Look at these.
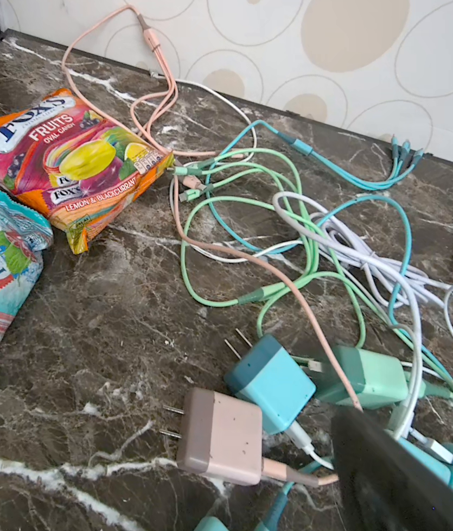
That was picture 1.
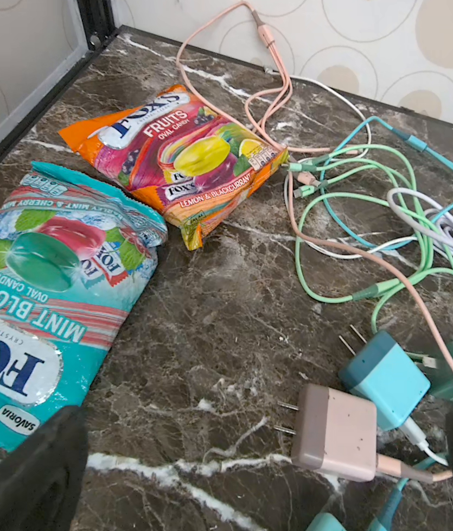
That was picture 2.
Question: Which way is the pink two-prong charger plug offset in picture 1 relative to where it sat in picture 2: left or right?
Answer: left

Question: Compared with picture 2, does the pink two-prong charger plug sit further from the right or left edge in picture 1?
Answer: right

